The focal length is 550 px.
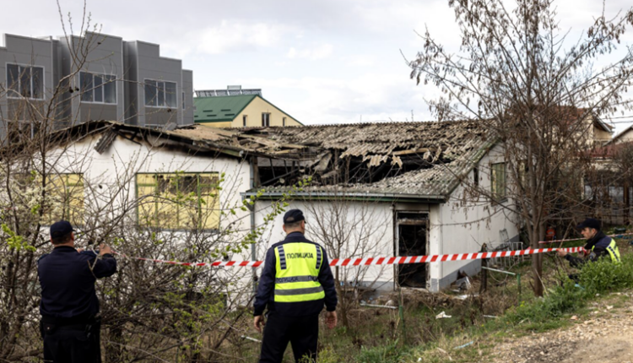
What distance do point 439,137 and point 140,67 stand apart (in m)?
25.2

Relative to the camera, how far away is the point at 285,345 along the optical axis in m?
5.10

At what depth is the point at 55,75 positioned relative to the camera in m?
32.7

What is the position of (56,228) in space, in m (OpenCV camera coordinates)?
(-2.27, 0.41, 4.82)

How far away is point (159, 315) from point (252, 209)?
8403 mm

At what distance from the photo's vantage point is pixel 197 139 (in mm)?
14359

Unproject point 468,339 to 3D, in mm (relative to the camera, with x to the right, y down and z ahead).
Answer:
(1592, 1653, 5762)

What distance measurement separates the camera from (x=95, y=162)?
647 inches

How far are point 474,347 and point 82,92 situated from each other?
180 inches

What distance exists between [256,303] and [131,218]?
2391mm

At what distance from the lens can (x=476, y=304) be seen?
11164 millimetres

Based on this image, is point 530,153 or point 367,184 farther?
point 367,184

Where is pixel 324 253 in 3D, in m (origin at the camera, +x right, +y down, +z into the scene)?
(0.08, 0.69, 5.27)

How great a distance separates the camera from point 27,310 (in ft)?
18.4

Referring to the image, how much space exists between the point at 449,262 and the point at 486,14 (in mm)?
7445

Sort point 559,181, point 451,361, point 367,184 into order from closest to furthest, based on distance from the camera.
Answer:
point 451,361, point 559,181, point 367,184

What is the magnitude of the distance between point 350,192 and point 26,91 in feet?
27.4

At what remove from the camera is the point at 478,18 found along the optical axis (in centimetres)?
796

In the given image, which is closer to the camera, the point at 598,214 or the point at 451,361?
the point at 451,361

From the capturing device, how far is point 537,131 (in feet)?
25.3

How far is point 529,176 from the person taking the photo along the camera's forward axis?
8234 mm

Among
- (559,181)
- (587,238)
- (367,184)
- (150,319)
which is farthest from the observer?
(367,184)
